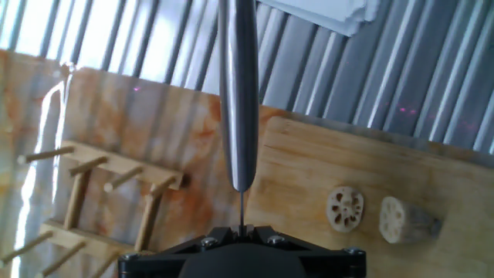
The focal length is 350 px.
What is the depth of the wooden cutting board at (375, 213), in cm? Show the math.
Physical size ≈ 13.9 cm
Edge pixels: (367, 252), (392, 145)
Size in the image = √((392 - 367)² + (252 - 145)²) = 110 px
Distance from the camera = focal length × physical size / size in the image = 350 × 13.9 / 110 = 44.2 cm
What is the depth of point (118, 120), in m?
0.449
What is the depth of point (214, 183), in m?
0.455
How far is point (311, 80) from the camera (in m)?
0.444
